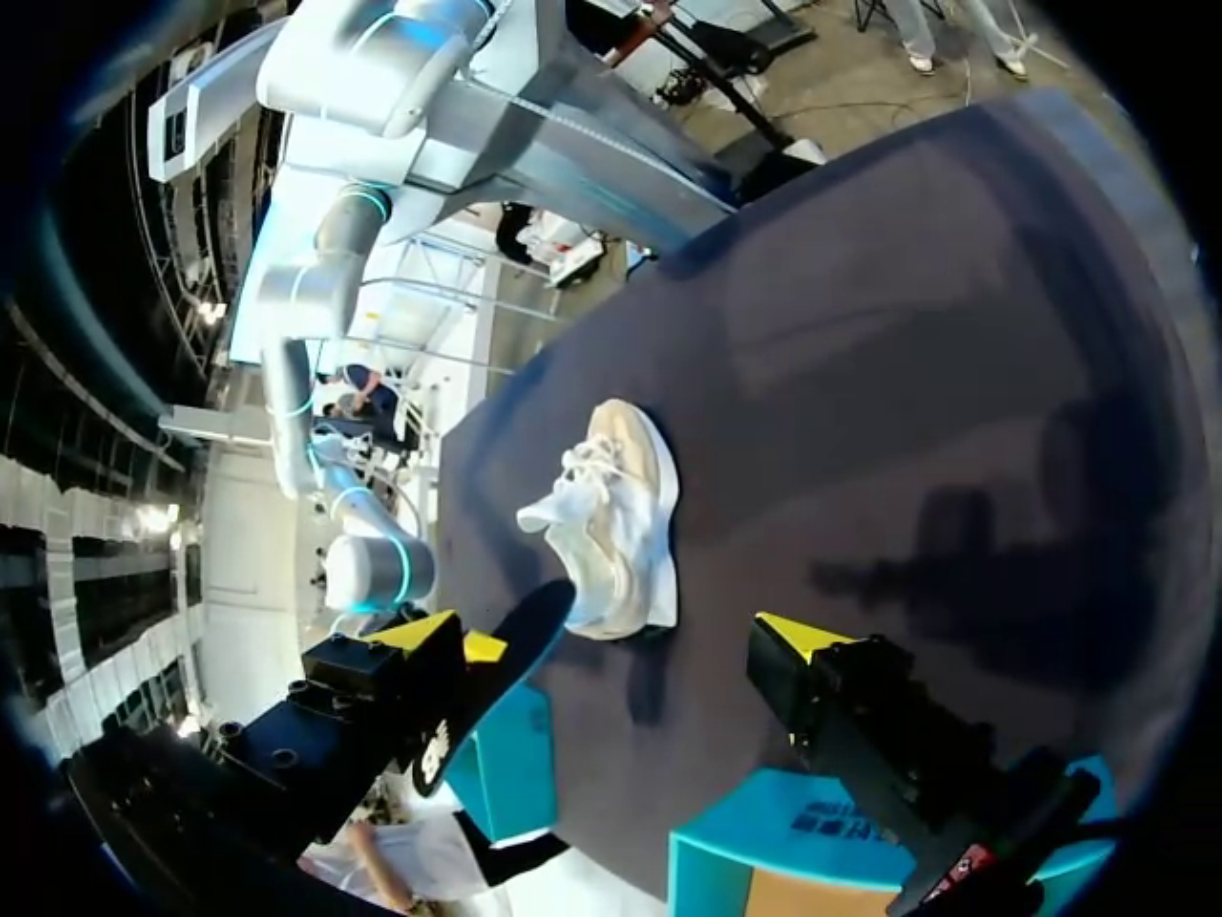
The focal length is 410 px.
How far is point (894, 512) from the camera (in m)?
0.27
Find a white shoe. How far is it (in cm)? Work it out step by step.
Position in the image: (604, 514)
Opposite edges: (518, 518), (669, 520)
Span in pixels = √((669 - 518)² + (520 - 518)²) = 151 px
Actual span ≈ 16.5 cm
Depth = focal length × actual span / span in pixels = 410 × 16.5 / 151 = 44.8 cm
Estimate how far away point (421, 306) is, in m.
3.43
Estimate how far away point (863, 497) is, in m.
0.30
